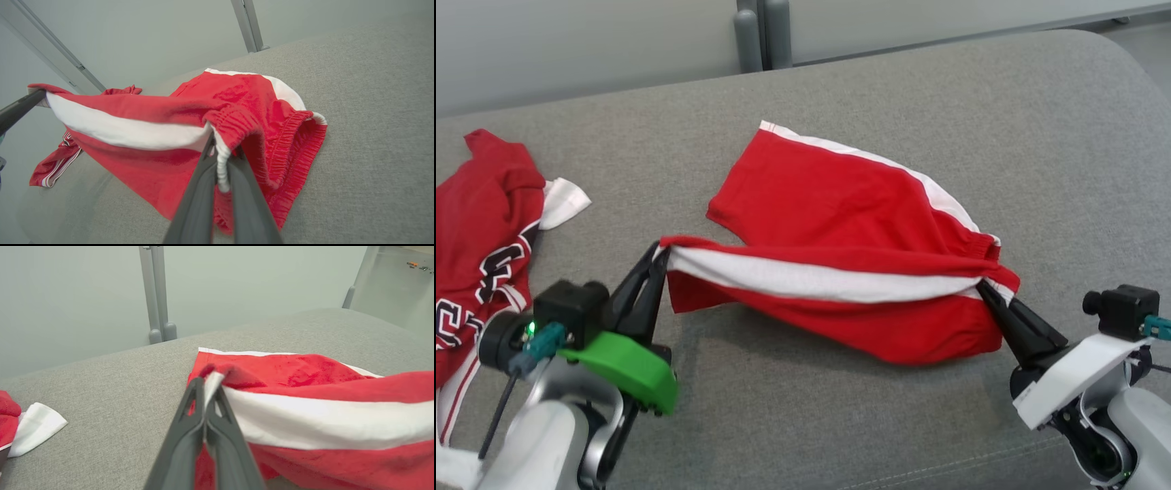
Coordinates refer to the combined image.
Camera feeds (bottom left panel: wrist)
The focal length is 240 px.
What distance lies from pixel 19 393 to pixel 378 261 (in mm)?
3211

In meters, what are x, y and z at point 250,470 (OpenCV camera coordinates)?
(0.009, 0.028, 0.064)

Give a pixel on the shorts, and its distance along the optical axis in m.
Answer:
[349,415], 0.133 m

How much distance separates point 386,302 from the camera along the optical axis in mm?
1721

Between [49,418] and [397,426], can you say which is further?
[49,418]

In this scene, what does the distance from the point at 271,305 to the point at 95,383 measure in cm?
77.8

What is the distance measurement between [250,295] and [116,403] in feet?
2.280

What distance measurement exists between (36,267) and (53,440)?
0.443 metres

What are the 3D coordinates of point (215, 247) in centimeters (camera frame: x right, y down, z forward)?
(-0.7, -34.8, 69.1)

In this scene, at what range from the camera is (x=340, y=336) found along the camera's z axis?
46.6 cm

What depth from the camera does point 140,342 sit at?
2.325 feet

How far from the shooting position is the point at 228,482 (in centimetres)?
6.2

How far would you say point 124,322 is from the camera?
0.650m

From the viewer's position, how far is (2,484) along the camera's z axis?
18.8cm

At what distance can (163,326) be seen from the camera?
2.398 ft

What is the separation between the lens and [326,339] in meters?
0.451

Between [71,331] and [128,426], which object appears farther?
[71,331]

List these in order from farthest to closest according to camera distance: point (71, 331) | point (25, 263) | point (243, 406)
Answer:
point (71, 331)
point (25, 263)
point (243, 406)
